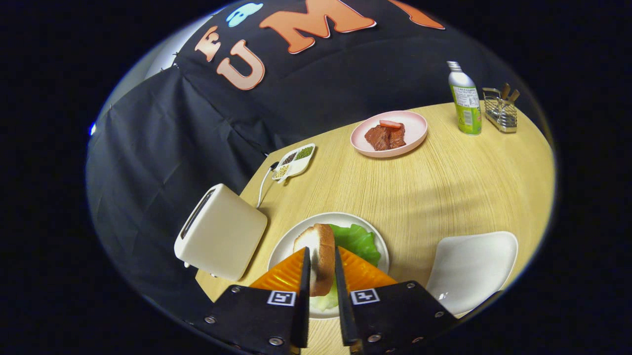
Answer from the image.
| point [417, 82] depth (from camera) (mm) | 374 |
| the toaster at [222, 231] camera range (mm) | 276 |
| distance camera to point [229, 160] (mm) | 961 |
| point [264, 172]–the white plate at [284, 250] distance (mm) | 498 |
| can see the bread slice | yes |
